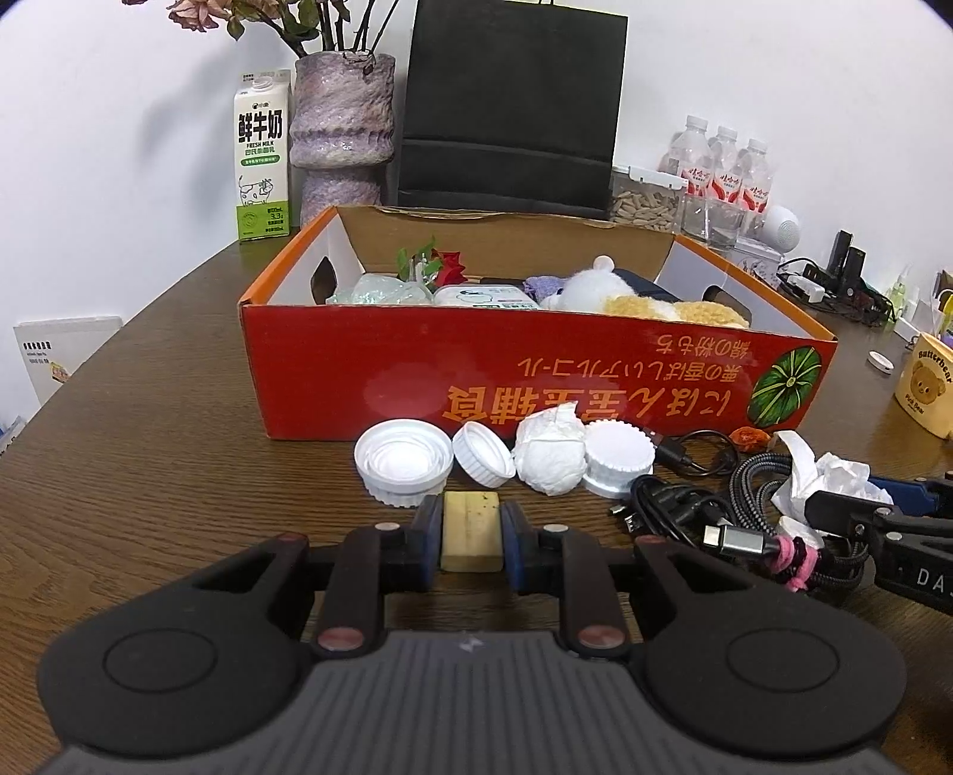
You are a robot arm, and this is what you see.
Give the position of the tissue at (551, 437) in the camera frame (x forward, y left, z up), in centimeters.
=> (18.9, -3.3, -1.6)
